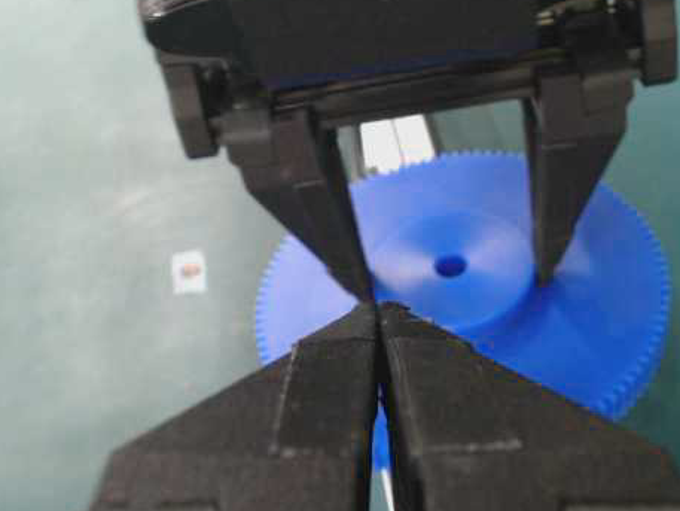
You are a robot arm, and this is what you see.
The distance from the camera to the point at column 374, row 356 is 13.2 cm.
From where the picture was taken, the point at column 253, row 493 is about 8.6 cm away.
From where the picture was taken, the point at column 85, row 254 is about 53.1 cm away.
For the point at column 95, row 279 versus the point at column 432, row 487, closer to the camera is the point at column 432, row 487.
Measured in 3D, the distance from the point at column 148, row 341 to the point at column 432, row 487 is 40.4 cm.
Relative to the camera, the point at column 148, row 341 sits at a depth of 47.9 cm.
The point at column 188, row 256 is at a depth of 51.9 cm.
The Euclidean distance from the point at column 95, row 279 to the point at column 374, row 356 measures 40.7 cm.
